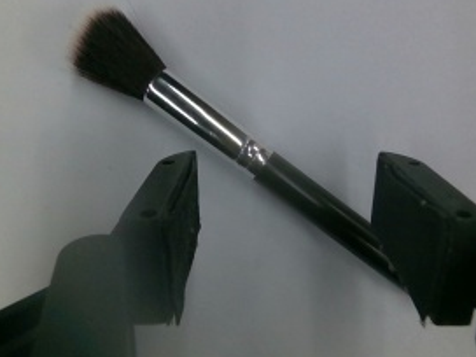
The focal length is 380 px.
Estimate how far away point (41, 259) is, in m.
0.138
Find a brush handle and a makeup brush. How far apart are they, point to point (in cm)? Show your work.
Brush handle: pixel (280, 177), depth ≈ 12.5 cm
Makeup brush: pixel (118, 62), depth ≈ 12.5 cm
Difference across the image ≈ 6.6 cm
Depth difference = 12.5 - 12.5 = 0.0 cm
Distance = sqrt(difference across the image^2 + depth difference^2) = sqrt(6.6^2 + 0.0^2) = 6.6 cm
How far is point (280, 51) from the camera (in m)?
0.135
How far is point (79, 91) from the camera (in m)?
0.138
